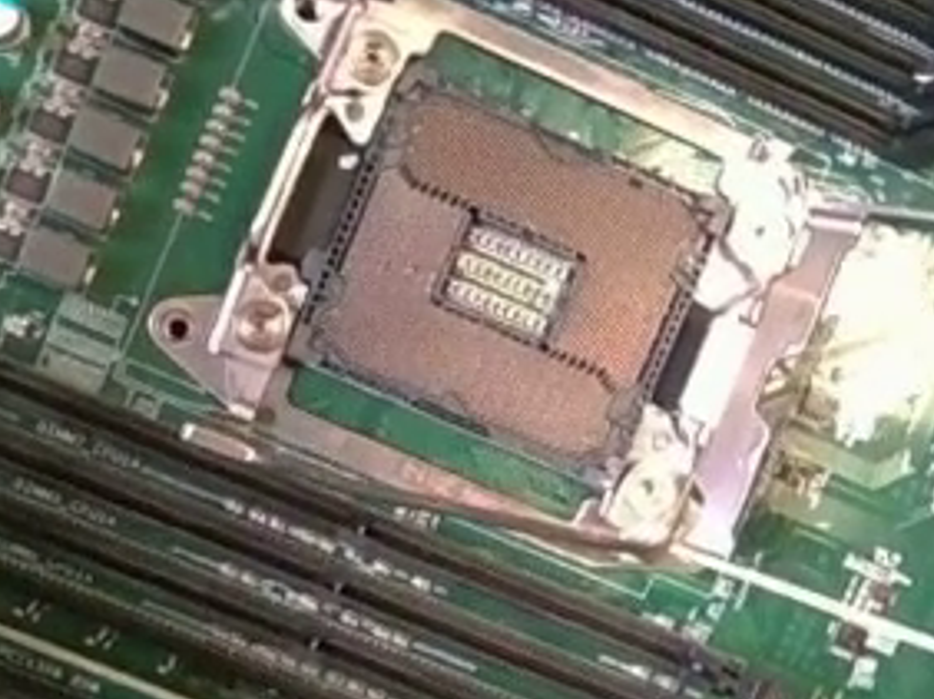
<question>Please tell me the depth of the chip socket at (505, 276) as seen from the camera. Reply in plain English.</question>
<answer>The chip socket at (505, 276) sits about 8.5 inches away.</answer>
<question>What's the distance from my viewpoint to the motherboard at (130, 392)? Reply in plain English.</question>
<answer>I'd estimate 8.5 inches.</answer>
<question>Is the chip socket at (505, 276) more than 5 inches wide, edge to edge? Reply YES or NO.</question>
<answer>NO</answer>
